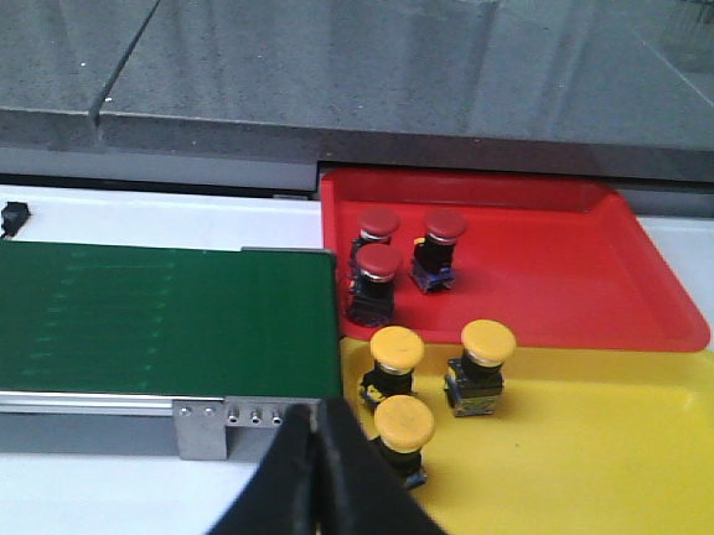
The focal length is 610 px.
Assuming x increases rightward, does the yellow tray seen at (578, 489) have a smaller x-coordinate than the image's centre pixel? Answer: No.
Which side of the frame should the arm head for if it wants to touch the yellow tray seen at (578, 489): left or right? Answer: Right.
